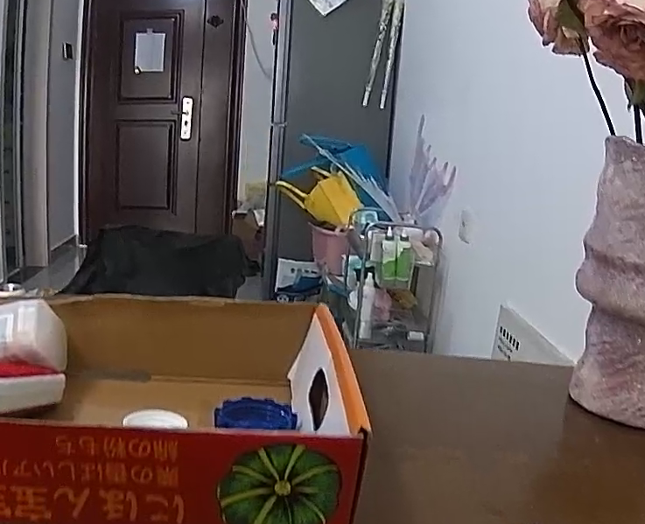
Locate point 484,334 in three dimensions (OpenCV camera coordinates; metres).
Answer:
(0.421, 0.176, 1.654)

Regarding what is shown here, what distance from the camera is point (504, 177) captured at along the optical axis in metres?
1.62

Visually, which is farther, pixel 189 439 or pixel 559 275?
pixel 559 275

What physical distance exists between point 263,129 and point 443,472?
4.37 meters

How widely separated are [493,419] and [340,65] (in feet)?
8.74

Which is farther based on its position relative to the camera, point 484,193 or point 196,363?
point 484,193

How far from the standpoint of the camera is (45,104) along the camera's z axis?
3791 mm

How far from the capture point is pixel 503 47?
1650 mm

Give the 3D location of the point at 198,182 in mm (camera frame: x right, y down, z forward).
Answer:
(-879, -593, 4653)

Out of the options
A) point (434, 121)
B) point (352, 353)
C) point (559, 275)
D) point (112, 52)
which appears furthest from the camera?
point (112, 52)

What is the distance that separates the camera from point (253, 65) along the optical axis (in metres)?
4.52

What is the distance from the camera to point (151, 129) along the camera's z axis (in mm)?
4546

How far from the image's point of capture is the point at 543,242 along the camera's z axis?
136.4cm

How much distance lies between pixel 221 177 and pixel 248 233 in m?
0.61

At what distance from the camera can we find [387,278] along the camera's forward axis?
1.96 metres

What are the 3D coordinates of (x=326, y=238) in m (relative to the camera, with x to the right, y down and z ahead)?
(0.015, -0.099, 2.709)

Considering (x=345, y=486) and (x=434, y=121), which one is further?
(x=434, y=121)

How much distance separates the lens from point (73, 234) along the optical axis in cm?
456.6

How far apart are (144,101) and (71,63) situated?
61.1 centimetres

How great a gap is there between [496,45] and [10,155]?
9.311 ft

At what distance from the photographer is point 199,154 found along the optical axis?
461.5 cm

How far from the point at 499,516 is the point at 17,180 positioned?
3.77m

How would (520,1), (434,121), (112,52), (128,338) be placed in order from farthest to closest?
(112,52) → (434,121) → (520,1) → (128,338)
